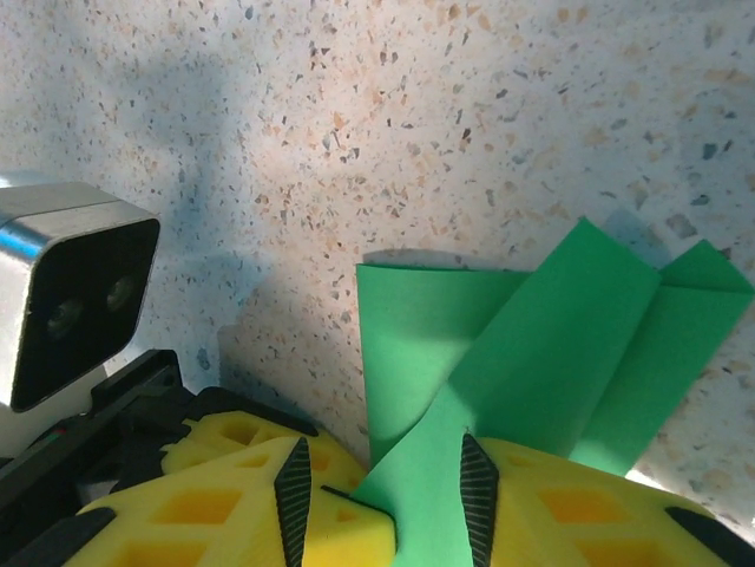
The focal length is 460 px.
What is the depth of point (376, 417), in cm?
13.0
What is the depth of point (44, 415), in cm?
12.9
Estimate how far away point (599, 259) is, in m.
0.084
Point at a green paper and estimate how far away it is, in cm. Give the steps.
Pixel: (551, 349)
Opposite edges: (458, 365), (567, 452)
Apparent span = sqrt((567 - 458)**2 + (452 - 365)**2) = 139 px
True span ~ 2.8 cm
Depth = focal length * true span / apparent span = 460 * 2.8 / 139 = 9.3 cm
